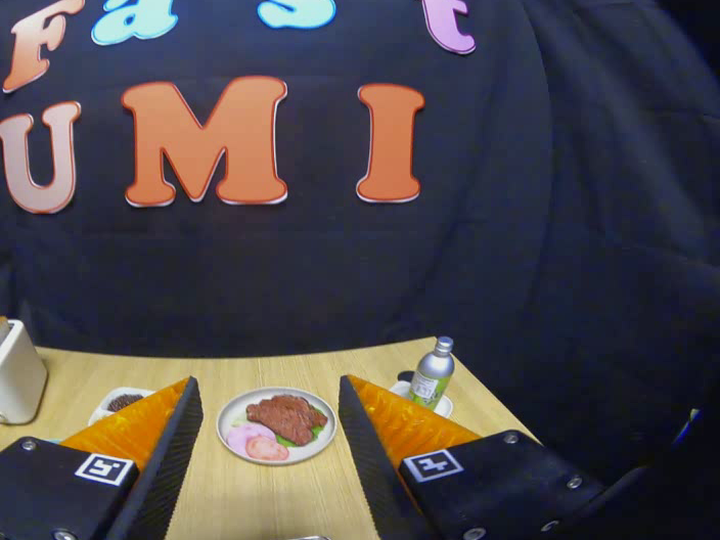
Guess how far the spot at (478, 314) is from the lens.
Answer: ~95.3 centimetres.
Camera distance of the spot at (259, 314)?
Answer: ~77.9 centimetres.
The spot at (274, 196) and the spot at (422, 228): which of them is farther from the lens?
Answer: The spot at (422, 228).
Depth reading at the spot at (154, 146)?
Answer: ~55.7 centimetres.
